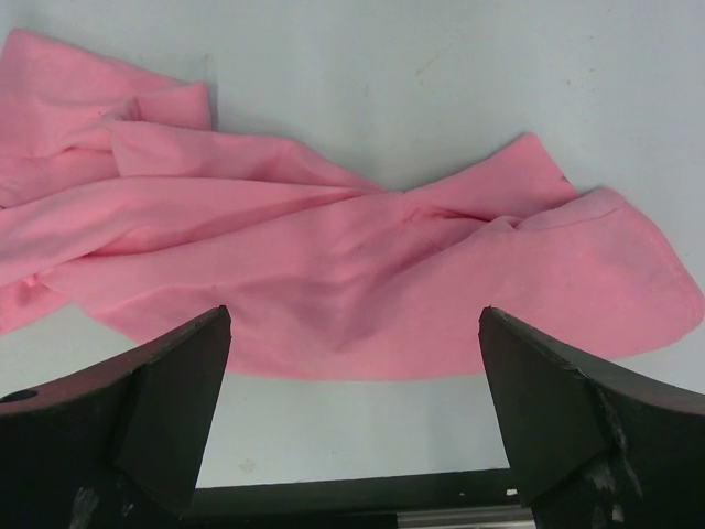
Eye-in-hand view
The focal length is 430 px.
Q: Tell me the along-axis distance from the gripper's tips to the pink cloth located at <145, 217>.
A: 12.2 centimetres
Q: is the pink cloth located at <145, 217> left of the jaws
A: yes
